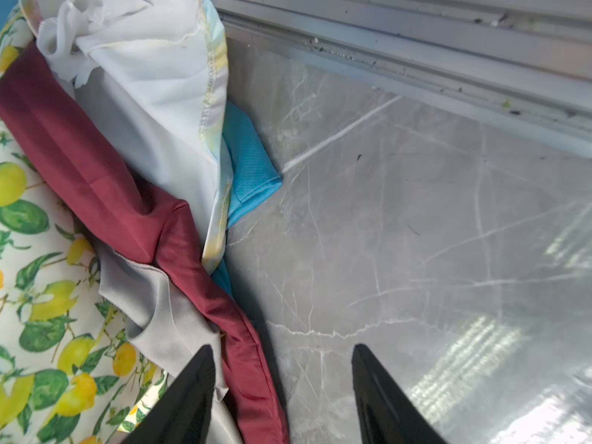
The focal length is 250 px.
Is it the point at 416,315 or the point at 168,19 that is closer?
the point at 416,315

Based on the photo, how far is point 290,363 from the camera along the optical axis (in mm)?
204

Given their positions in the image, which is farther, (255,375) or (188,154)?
(255,375)

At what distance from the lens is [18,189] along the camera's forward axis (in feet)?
0.448

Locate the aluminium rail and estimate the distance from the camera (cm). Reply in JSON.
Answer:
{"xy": [436, 57], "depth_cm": 13.2}

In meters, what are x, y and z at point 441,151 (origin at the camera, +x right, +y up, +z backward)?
(0.071, 0.032, -0.124)

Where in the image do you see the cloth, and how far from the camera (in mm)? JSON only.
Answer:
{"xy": [247, 165], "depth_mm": 170}

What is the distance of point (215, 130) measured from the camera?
139 millimetres

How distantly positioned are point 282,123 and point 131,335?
0.182 meters

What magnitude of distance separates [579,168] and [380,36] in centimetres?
11.1

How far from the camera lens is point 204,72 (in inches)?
6.00

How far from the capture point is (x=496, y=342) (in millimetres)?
127

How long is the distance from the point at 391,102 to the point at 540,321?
4.57 inches

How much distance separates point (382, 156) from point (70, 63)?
221 mm

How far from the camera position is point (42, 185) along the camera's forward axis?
14.6 centimetres

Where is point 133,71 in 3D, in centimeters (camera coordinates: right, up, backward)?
(-11.4, 9.9, -16.5)

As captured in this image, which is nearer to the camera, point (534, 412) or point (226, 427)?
point (534, 412)

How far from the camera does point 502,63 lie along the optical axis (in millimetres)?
122

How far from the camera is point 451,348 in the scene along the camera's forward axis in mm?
138
